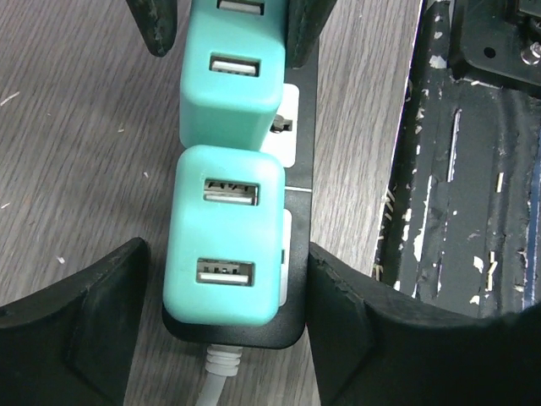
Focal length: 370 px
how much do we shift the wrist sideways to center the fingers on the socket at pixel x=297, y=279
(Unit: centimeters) right 2.6
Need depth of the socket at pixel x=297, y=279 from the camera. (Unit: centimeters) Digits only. 12.3
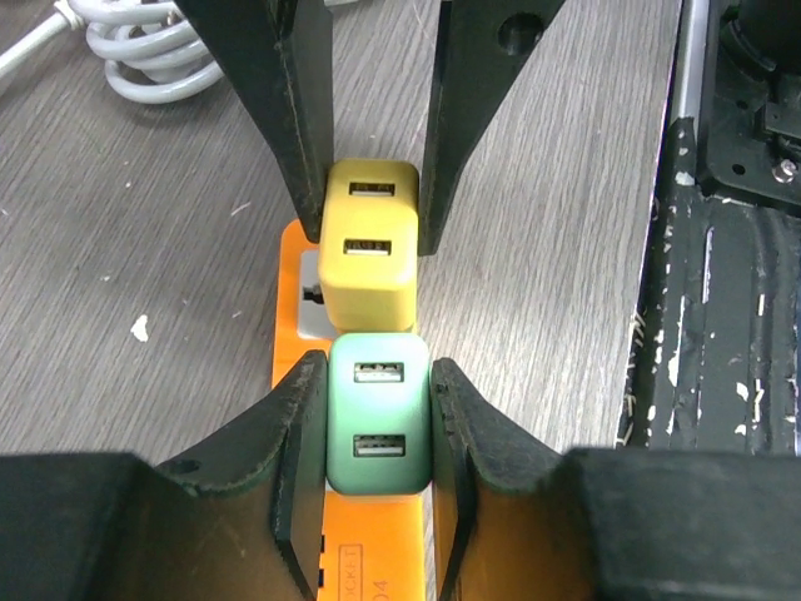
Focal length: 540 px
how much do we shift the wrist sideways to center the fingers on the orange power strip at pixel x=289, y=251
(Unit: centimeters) left 3.2
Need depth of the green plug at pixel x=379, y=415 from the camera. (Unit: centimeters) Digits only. 9.9
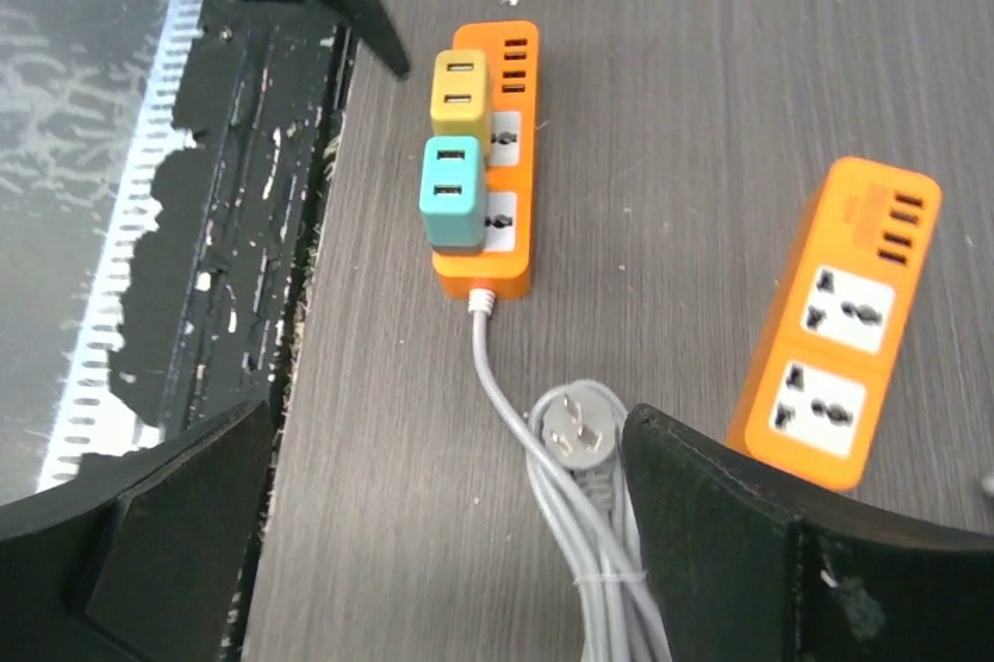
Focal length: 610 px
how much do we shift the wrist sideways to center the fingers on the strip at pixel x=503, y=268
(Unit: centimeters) right 2.8
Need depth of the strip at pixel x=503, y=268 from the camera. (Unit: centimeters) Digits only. 30.3
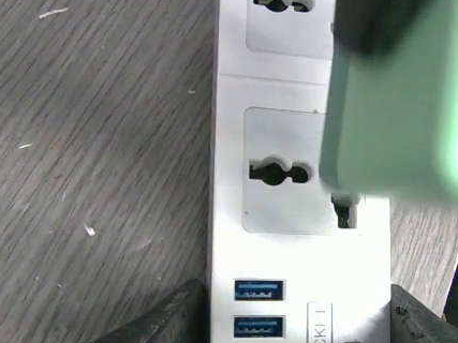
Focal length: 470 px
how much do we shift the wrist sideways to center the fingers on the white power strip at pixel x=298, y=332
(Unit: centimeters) right 0.3
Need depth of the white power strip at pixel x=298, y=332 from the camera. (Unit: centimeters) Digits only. 11.5
